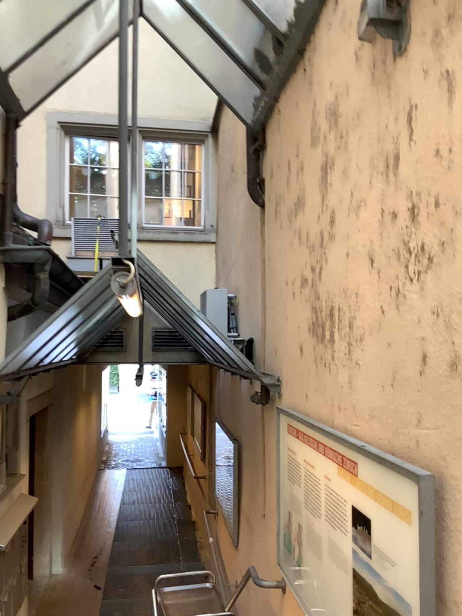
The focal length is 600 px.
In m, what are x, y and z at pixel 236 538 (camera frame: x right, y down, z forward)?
(0.04, 1.88, 4.81)

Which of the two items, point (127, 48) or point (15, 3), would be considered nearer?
point (127, 48)

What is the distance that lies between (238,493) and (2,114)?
327 cm

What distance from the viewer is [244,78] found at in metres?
3.69

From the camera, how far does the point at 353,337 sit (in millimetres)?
2237

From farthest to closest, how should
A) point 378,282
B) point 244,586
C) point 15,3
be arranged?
point 244,586, point 15,3, point 378,282

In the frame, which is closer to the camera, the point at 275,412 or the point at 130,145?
the point at 130,145

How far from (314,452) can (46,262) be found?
2.41 m

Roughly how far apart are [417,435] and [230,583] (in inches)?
138

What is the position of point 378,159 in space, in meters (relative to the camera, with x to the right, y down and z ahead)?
(0.49, -0.50, 2.00)

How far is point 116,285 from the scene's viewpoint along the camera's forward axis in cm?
170

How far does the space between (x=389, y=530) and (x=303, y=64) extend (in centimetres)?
229

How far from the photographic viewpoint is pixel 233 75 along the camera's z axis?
368 centimetres

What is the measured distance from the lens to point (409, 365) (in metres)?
1.75

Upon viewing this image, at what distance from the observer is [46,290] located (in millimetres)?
4078

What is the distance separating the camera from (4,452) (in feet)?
13.1

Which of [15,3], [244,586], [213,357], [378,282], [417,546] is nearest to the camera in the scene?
[417,546]

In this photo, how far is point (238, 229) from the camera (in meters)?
4.88

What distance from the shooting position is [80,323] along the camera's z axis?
15.0 ft

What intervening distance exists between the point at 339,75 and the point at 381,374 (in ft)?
4.05

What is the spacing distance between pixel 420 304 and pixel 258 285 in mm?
2796

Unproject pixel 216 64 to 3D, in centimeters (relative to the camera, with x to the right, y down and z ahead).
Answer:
(-8, -144, 358)

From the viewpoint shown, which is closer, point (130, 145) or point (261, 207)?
point (130, 145)
